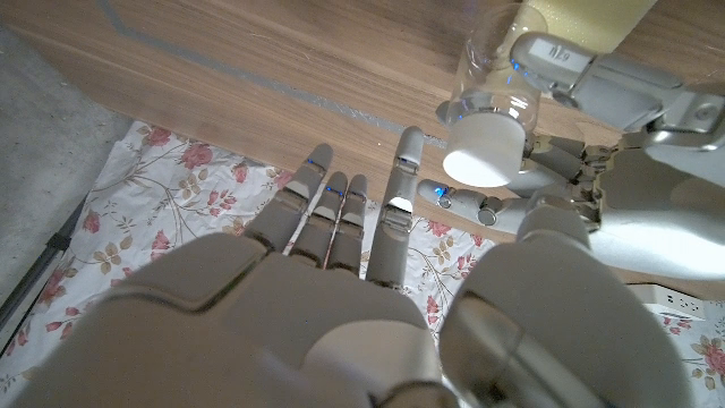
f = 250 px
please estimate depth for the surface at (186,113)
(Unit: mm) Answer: approx. 467 mm
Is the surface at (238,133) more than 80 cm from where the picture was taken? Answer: no
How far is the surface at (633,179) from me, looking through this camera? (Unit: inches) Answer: approx. 5.5 in
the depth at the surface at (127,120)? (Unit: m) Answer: approx. 0.546 m
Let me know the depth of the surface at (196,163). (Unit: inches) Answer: approx. 21.7 in
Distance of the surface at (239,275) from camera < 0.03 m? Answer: no
